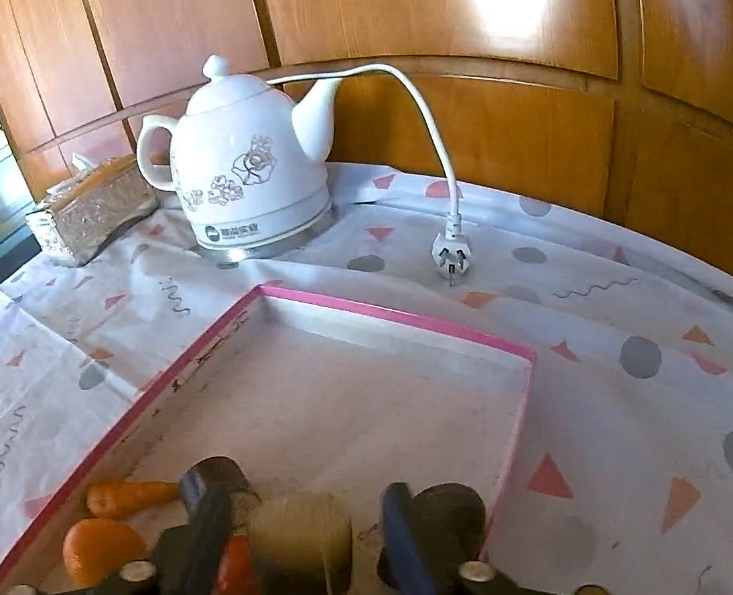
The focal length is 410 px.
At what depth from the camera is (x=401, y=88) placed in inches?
15.31

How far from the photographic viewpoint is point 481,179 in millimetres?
406

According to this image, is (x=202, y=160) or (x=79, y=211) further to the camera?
(x=79, y=211)

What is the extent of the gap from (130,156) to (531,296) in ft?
1.780

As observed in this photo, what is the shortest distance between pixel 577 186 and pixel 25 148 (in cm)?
136.6

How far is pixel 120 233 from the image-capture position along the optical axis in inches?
19.73

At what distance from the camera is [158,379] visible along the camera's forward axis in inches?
8.17

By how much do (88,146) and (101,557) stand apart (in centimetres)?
90.3

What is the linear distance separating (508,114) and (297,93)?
23.4cm

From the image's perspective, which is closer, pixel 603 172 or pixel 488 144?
pixel 603 172

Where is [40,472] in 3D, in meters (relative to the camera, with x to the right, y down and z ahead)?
(-0.214, 0.106, 0.189)

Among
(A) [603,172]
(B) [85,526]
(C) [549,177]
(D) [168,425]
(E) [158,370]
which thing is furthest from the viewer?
(C) [549,177]

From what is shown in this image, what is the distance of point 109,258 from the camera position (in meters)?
0.444

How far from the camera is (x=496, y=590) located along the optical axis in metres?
0.063

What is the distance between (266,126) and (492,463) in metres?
0.305

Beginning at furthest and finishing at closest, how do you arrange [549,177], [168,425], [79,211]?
[79,211] → [549,177] → [168,425]

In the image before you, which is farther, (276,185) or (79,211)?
(79,211)

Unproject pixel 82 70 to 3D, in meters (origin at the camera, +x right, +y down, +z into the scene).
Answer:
(-0.514, -0.488, 0.577)

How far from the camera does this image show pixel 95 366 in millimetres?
272

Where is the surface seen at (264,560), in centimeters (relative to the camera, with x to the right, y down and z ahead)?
(-3.3, 8.9, 11.6)

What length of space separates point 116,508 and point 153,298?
0.219 metres

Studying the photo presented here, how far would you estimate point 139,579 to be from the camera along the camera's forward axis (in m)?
0.055

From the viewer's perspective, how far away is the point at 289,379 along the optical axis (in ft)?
0.782
